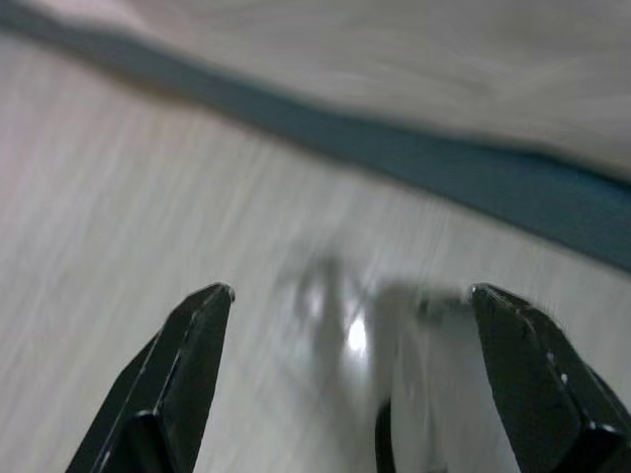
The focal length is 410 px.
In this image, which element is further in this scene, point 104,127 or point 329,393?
point 104,127

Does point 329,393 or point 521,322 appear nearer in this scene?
point 521,322

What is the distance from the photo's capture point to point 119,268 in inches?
20.90

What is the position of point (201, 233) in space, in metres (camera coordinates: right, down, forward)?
(-0.143, -0.003, 0.526)

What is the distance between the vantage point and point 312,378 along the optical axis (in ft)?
1.577

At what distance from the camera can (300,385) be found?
1.576 feet

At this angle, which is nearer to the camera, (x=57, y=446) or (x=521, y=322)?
(x=521, y=322)

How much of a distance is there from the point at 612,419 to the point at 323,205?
0.459 metres

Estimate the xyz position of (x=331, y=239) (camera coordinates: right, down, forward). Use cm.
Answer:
(2.0, 0.3, 51.1)

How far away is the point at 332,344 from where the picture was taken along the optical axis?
1.597ft

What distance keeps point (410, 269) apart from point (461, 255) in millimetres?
63

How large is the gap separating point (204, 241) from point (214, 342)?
442 millimetres

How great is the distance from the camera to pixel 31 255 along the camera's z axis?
55.1 cm

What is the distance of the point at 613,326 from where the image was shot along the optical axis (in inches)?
17.97

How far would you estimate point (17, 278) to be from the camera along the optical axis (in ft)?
1.794

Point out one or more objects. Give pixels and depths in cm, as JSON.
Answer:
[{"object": "pale wood-look floor", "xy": [117, 194], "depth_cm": 55.2}]

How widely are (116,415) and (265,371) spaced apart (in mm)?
442

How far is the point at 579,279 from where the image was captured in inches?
18.42
